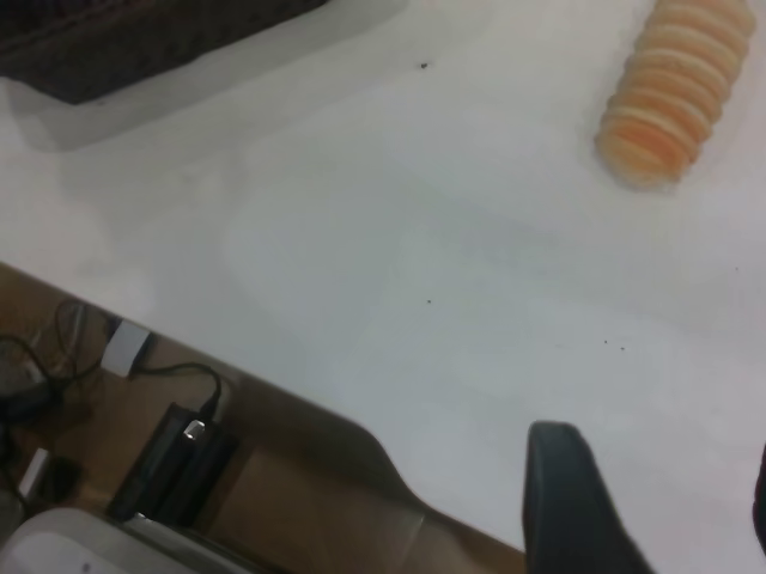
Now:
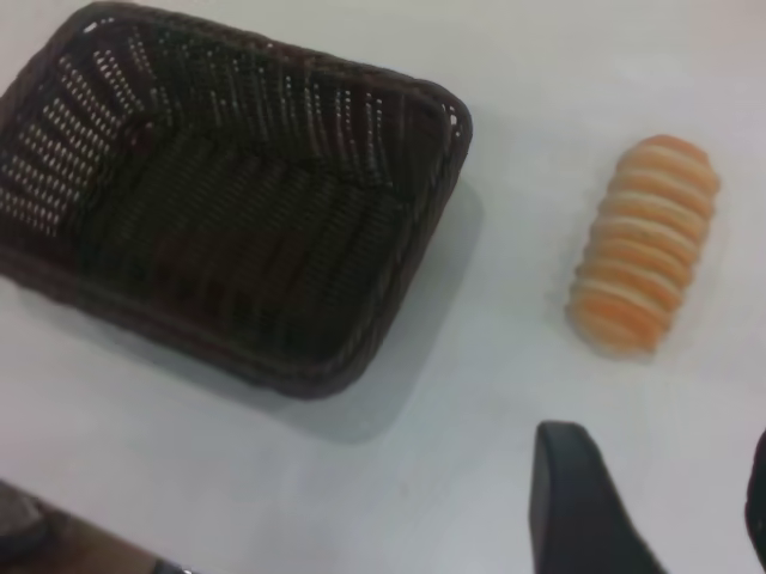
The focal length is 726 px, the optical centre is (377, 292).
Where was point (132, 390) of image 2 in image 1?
[165, 200]
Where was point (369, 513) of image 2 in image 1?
[393, 319]
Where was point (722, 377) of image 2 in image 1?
[739, 209]
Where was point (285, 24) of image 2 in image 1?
out of view
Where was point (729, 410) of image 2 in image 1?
[742, 240]
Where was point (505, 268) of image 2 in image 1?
[537, 101]
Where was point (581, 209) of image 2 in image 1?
[616, 47]
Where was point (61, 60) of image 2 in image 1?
out of view
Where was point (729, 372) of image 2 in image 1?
[746, 205]
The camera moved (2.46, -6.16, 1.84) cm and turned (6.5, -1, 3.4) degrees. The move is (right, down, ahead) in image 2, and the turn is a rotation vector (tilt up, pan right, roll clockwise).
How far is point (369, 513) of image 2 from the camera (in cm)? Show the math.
In image 1: (393, 319)
Lens distortion: small
With the camera's turn undone = (393, 319) rotated by (-6.5, 1, -3.4) degrees = (410, 401)
Disparity in y = 401 − 513 = -112 px
Pixels from centre = 401 − 292 = 109 px
Depth = (focal length × move down − pixels from centre × move ahead) / disparity = (726 × (-6.16) − 109 × 1.84) / (-112) = (-4472.16 − 200.56) / (-112) = -4672.72 / (-112) = 41.7 cm
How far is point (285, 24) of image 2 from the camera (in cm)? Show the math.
In image 1: out of view, so can't triangulate
Estimated depth ≈ 60.4 cm
